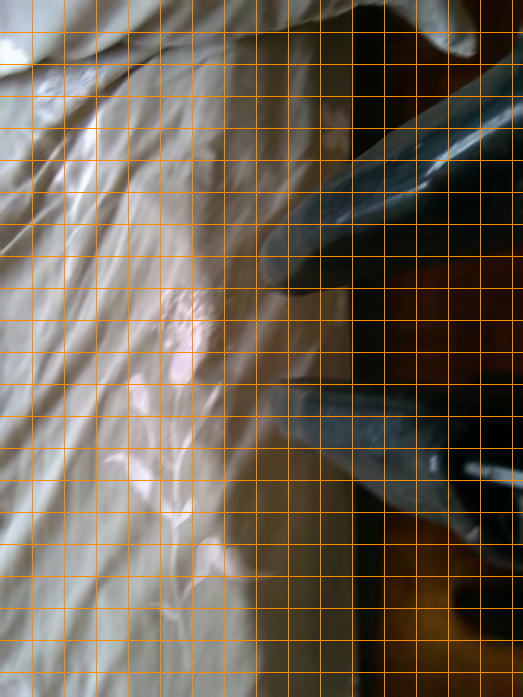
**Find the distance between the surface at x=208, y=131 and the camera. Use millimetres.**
292 mm.

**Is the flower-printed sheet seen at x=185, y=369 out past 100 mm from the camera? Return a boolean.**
True

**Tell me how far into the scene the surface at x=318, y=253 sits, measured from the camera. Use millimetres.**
72 mm.

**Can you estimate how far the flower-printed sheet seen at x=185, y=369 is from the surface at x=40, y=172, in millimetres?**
187 mm.

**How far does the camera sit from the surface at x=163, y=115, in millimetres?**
297 mm.

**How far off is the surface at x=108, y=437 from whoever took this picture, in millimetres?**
297 mm.

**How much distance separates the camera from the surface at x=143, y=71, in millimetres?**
299 mm.

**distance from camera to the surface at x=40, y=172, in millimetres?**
319 mm.

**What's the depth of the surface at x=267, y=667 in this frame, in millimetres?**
290 mm.

